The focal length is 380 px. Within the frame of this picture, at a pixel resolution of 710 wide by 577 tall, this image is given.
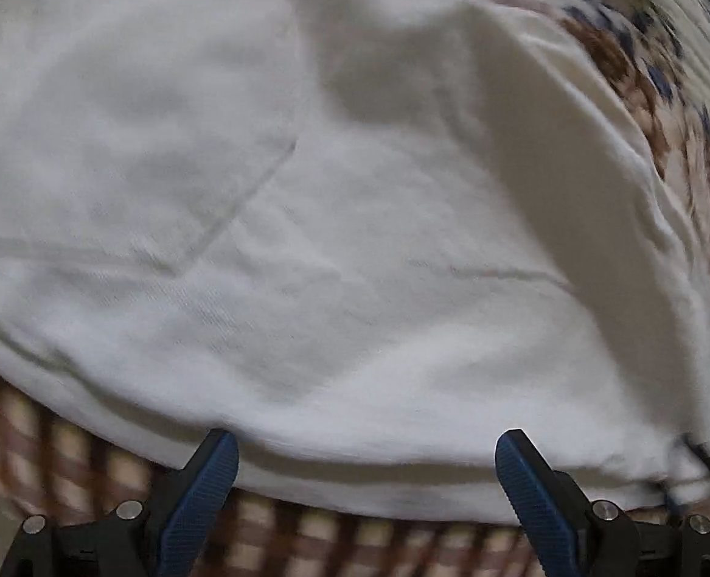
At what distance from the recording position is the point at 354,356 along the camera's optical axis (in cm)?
13.2

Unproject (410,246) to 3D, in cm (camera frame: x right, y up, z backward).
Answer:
(2.2, 1.7, -14.2)

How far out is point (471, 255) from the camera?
0.487 feet

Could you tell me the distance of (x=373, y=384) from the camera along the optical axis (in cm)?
13.0

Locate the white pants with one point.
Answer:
(362,257)

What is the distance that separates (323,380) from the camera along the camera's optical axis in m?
0.126

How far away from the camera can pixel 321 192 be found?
13.6 centimetres

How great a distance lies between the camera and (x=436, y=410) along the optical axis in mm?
132

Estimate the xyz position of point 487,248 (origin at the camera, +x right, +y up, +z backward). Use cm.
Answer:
(5.6, 1.8, -15.1)

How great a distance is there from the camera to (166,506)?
0.066m

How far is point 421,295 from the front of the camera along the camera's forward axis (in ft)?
0.468
